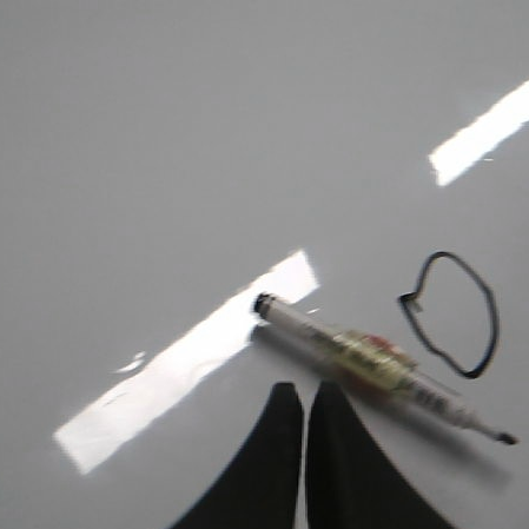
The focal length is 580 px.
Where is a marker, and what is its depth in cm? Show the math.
Pixel: (371, 358)
Endpoints: (267, 293), (510, 445)
Size in the image = sqrt((510 - 267)^2 + (445 - 293)^2) = 287 px
True size: about 14.1 cm
Depth = focal length * true size / size in the image = 580 * 14.1 / 287 = 28.5 cm
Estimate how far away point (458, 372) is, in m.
0.309
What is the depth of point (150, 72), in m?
0.400
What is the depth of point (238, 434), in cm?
27.4
